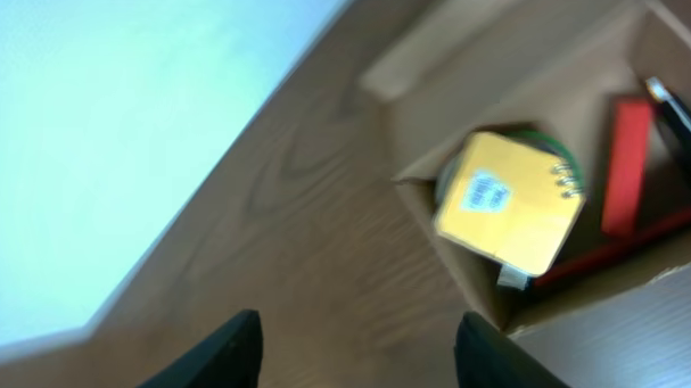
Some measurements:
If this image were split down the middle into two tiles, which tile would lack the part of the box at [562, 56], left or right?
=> left
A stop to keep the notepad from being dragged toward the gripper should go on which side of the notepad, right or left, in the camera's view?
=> left
